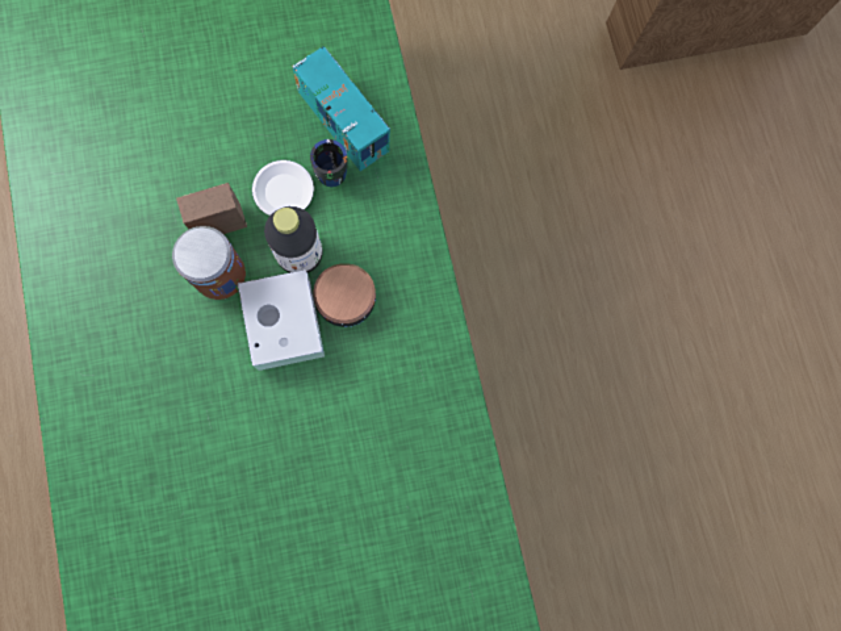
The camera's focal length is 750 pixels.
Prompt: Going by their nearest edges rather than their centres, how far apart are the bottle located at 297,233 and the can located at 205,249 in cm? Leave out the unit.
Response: 4.6

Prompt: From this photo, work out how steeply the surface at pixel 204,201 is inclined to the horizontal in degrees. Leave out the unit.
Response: 0

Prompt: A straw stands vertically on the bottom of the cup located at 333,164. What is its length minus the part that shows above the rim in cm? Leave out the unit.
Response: 5.9

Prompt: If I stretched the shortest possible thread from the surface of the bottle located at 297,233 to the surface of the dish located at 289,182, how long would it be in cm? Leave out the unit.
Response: 1.6

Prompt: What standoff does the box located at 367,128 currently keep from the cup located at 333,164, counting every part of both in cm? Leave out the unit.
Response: 1.0

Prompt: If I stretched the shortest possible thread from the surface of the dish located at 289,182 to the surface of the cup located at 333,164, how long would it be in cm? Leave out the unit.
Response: 0.8

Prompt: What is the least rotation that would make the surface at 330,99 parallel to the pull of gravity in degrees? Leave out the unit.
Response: 89

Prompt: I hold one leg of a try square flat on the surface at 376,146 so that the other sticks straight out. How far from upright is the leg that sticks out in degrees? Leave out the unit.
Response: 89

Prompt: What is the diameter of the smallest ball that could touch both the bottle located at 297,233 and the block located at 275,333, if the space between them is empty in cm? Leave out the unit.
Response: 0.7

